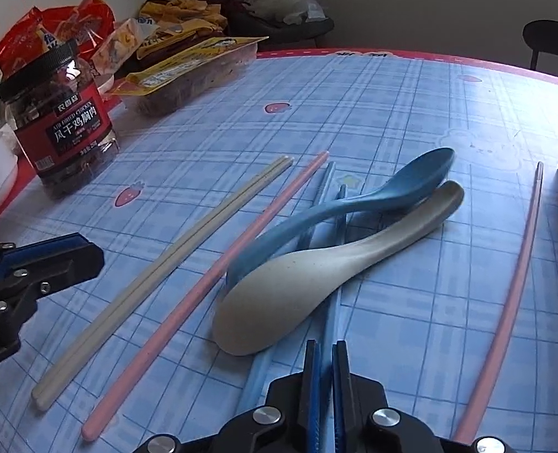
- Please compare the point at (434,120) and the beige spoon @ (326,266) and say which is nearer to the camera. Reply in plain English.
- For the point at (434,120) versus the beige spoon @ (326,266), closer to the camera is the beige spoon @ (326,266).
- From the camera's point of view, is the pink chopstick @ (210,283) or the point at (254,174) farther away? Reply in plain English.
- Seen from the camera, of the point at (254,174) and the pink chopstick @ (210,283) the further one is the point at (254,174).
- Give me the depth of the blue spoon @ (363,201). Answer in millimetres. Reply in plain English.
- The blue spoon @ (363,201) is at a depth of 168 mm.
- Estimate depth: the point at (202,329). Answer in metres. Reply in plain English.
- The camera sees the point at (202,329) at a depth of 0.153 m.
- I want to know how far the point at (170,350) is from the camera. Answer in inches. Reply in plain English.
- The z-distance from the camera to the point at (170,350) is 5.8 in.
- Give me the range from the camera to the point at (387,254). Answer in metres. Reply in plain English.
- Looking through the camera, the point at (387,254) is about 0.158 m away.
